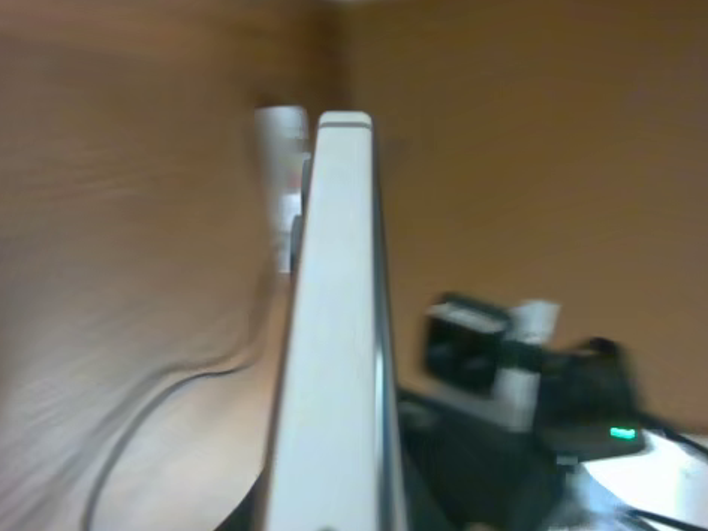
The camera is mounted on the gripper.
- the surface at column 627, row 244 minus the surface at column 189, row 47 depth: 0.415 m
- which farther the surface at column 276, row 317 vs the surface at column 383, row 153: the surface at column 383, row 153
- real distance the surface at column 485, row 60 to the surface at column 319, row 442: 0.917 m
- the surface at column 192, row 404 behind the surface at column 319, row 442 (depth): 0.357 m
- depth reading for the surface at column 485, row 60: 0.862 m
- dist the surface at column 189, row 47 to the surface at column 627, row 244: 0.771 m
